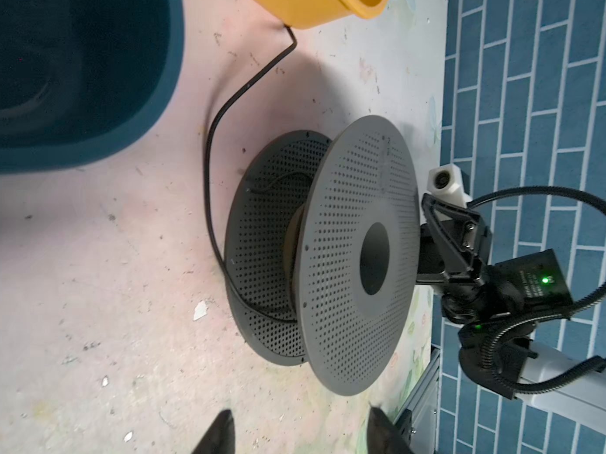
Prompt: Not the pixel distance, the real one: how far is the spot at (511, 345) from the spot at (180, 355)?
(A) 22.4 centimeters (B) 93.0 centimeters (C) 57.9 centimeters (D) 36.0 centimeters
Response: (D)

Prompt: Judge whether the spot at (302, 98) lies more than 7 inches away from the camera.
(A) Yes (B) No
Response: (A)

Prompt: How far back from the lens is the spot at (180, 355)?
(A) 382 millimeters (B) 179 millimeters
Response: (B)

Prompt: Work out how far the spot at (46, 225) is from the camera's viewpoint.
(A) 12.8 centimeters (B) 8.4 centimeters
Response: (A)

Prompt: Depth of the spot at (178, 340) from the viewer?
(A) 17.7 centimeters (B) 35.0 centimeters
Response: (A)

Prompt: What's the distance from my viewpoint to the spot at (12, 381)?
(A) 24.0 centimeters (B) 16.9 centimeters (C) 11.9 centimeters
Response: (C)

